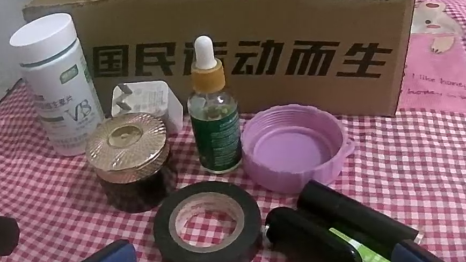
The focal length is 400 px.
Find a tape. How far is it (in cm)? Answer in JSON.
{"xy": [217, 261], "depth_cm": 21.6}
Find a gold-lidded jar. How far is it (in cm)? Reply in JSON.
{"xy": [130, 157], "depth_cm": 24.0}
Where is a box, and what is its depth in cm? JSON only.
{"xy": [306, 16], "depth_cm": 26.5}
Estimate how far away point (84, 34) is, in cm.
28.9
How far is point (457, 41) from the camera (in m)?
0.413
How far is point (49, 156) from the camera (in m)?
0.310
